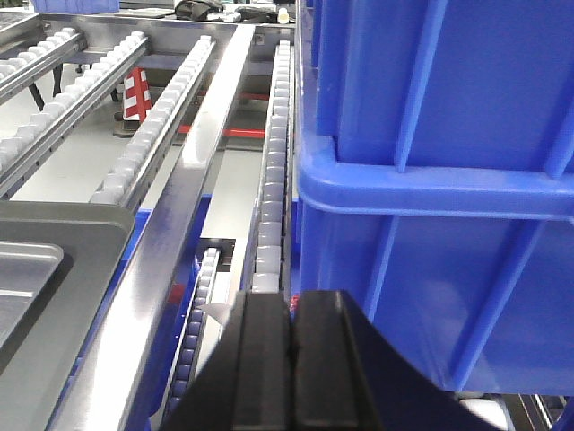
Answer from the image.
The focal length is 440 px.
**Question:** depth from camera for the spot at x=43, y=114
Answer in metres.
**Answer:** roughly 0.638 metres

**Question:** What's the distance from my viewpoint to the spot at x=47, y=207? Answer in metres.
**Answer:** roughly 0.419 metres

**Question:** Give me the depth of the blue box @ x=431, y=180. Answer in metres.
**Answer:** roughly 0.202 metres

